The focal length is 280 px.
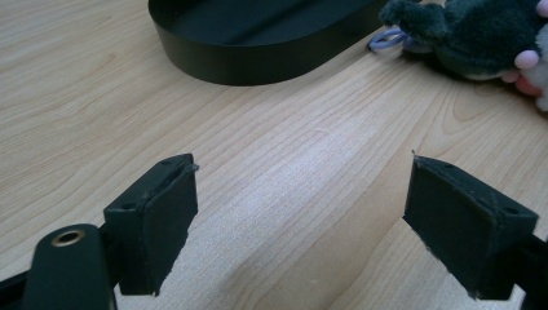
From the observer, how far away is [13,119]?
0.183m

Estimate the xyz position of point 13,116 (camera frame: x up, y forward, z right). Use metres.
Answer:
(0.026, 0.185, -0.173)

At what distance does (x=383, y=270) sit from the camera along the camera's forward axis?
120 millimetres

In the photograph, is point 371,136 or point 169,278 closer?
point 169,278

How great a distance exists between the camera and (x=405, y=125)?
0.550 feet

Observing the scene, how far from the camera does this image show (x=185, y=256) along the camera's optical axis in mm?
127

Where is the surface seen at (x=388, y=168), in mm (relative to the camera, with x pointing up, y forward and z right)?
(-7, 150, 61)

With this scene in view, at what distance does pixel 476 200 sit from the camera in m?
0.067

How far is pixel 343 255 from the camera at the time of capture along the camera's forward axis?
12.5 cm

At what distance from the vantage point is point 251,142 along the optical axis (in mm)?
165

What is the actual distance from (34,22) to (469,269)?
362 mm

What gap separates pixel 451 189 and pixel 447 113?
0.397 ft

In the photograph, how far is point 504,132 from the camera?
162 mm

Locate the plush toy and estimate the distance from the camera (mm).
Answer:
(465,30), 165 mm

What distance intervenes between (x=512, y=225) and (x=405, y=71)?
0.526ft

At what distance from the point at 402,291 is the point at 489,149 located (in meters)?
0.098

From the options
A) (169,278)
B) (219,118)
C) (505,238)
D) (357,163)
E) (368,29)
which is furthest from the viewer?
(368,29)

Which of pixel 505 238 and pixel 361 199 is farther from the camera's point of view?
pixel 361 199
